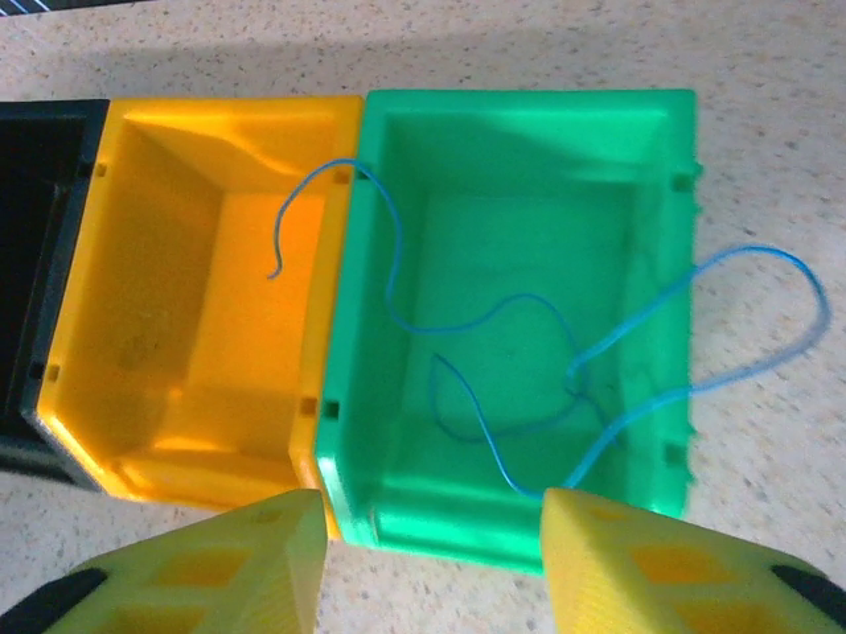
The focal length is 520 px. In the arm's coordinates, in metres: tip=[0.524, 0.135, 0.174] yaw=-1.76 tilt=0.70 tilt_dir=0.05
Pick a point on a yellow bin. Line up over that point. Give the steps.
Yellow bin: pixel (183, 377)
Where the gripper would land: (495, 467)
Error right in the image ≈ -0.163 m
Error up in the image ≈ 0.045 m
Image right, in the arm's axes = (cos(yaw), sin(yaw)) = (cos(-1.76), sin(-1.76)) = (-0.188, -0.982)
Image up, in the arm's axes = (-sin(yaw), cos(yaw)) = (0.982, -0.188)
Move = error right × image right + error up × image up = -0.163 × (-0.188, -0.982) + 0.045 × (0.982, -0.188) = (0.075, 0.152) m
New position = tip + move = (0.524, 0.135) + (0.075, 0.152) = (0.599, 0.287) m
Distance to move = √(0.075² + 0.152²) = 0.169 m
Lined up already (within 0.02 m)? 0.169 ≥ 0.02, so no
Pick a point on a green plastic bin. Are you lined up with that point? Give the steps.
Green plastic bin: pixel (550, 194)
Where the gripper would land: (495, 467)
Error right in the image ≈ 0.032 m
Error up in the image ≈ 0.129 m
Image right, in the arm's axes = (cos(yaw), sin(yaw)) = (cos(-1.76), sin(-1.76)) = (-0.188, -0.982)
Image up, in the arm's axes = (-sin(yaw), cos(yaw)) = (0.982, -0.188)
Move = error right × image right + error up × image up = 0.032 × (-0.188, -0.982) + 0.129 × (0.982, -0.188) = (0.121, -0.056) m
New position = tip + move = (0.524, 0.135) + (0.121, -0.056) = (0.645, 0.079) m
Distance to move = √(0.121² + (-0.056)²) = 0.133 m
Lined up (within 0.02 m)? 0.133 ≥ 0.02, so no
